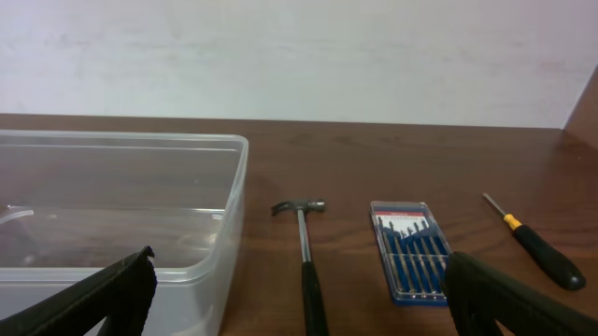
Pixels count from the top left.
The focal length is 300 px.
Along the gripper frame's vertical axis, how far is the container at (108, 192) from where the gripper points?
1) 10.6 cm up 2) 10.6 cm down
2)
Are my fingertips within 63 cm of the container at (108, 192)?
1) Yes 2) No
1)
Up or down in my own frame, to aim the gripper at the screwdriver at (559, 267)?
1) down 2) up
1)
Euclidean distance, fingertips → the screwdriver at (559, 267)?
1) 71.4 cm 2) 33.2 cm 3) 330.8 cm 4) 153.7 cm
2)
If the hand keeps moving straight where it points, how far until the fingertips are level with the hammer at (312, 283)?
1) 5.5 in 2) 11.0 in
1)
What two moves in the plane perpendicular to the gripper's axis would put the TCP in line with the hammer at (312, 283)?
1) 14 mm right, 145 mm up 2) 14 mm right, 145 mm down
2)
